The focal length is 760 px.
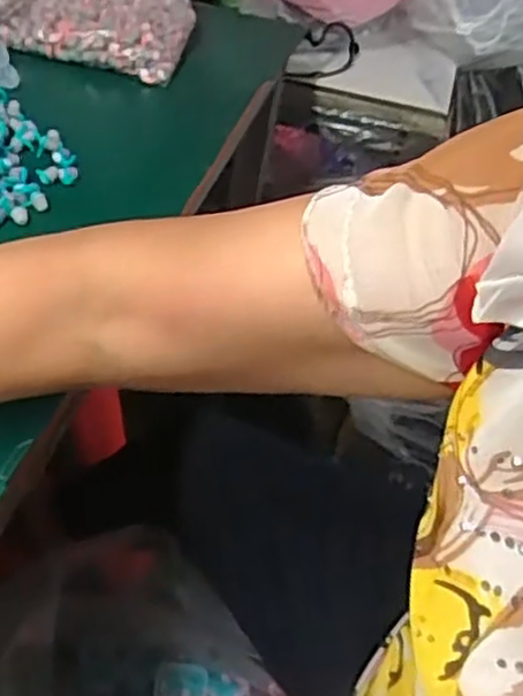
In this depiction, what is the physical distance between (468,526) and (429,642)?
2.00 inches

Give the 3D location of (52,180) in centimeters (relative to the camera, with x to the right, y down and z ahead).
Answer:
(-16.0, -12.9, 56.2)

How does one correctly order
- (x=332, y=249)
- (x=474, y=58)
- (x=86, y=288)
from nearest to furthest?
(x=332, y=249)
(x=86, y=288)
(x=474, y=58)

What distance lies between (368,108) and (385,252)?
691 millimetres

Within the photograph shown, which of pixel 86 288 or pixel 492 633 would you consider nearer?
pixel 492 633

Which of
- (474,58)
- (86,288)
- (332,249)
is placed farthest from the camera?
(474,58)

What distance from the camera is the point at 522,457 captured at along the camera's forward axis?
0.284 metres

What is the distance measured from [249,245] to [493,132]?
0.098m

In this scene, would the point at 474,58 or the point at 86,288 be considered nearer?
the point at 86,288

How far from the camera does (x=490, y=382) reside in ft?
0.932

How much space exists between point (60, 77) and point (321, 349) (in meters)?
0.505

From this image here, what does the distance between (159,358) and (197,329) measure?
0.027 m

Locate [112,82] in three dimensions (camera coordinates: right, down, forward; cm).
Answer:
(-14.2, -25.3, 70.2)

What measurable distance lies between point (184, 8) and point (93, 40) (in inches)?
5.20

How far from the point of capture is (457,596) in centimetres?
31.8

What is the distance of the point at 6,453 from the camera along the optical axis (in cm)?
38.9

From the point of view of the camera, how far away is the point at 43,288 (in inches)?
12.77

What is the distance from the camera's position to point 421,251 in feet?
0.912

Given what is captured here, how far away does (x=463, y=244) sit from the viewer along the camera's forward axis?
0.272m

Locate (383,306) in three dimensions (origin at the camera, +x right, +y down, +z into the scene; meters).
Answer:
(0.043, -0.016, 0.284)

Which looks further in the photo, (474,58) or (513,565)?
(474,58)

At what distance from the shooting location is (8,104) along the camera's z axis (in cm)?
61.7

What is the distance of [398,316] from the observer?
0.288 meters
